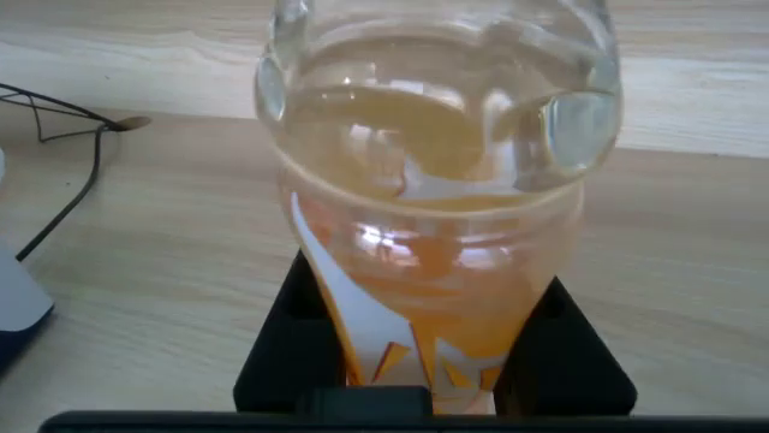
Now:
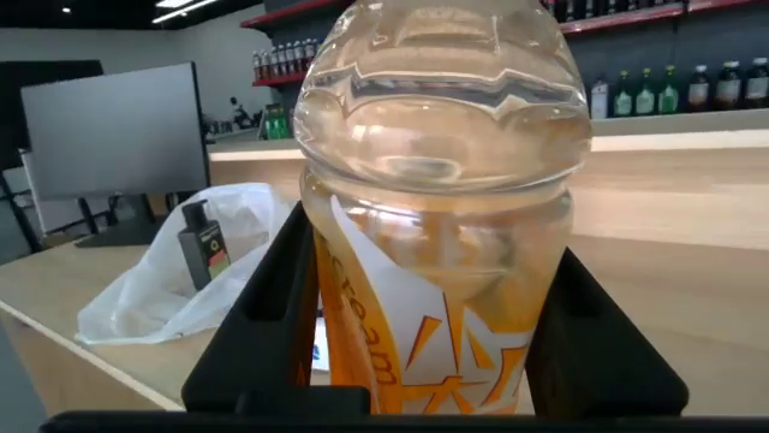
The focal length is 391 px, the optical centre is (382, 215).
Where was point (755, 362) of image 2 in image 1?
[696, 379]
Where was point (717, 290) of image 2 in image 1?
[624, 234]
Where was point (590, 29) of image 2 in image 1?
out of view
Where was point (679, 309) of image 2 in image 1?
[579, 274]
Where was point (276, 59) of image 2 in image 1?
out of view
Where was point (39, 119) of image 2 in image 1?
out of view
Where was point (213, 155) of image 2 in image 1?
out of view
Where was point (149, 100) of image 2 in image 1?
out of view
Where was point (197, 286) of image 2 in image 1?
out of view
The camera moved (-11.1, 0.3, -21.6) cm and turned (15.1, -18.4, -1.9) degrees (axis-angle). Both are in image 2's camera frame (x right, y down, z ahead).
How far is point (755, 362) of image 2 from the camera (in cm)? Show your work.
Match in image 1: (696, 379)
Lens distortion: small
With the camera's turn undone = (696, 379) rotated by (-15.1, 18.4, 1.9) degrees = (1112, 678)
Parallax in x = 1112 − 755 = 357 px
Pixels from centre = 1112 − 382 = 730 px
Depth = (focal length × move right − pixels from centre × move ahead) ÷ parallax = (391 × (-11.1) − 730 × (-21.6)) ÷ 357 = (-4340.1 − (-15768)) ÷ 357 = 11427.9 ÷ 357 = 32.0 cm
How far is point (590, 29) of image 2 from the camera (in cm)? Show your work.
Match in image 1: out of view, so can't triangulate
Depth by eye ≈ 151.1 cm
